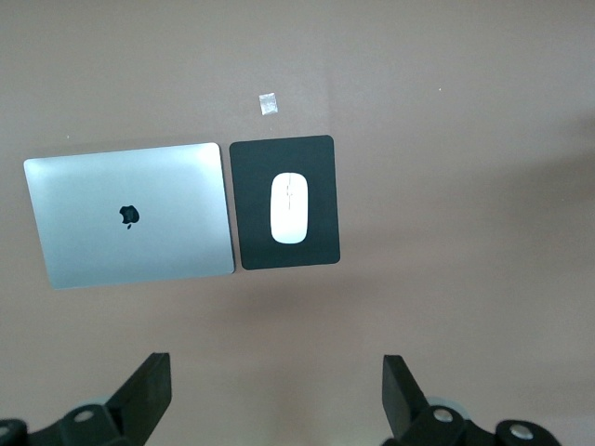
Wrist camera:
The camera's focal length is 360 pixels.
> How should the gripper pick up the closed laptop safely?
Gently, by its edges, keeping it level.
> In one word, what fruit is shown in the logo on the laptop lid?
Apple
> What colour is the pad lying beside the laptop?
The pad is a very dark grey, close to black.
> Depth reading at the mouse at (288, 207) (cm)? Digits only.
57.4
